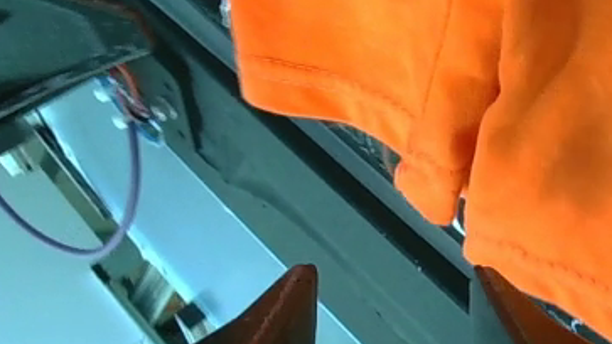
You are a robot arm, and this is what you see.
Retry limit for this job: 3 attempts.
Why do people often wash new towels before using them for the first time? Washing removes leftover dye and factory finishes, which helps the towels absorb water better.
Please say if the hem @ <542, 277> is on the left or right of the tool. right
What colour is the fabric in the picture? The fabric is bright orange.
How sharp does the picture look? Rather soft and slightly blurry.
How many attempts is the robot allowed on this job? The robot is allowed 3 attempts.
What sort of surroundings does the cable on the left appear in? It hangs beside dark, hard-edged parts that look like a frame or some equipment, with a pale blue surface behind.
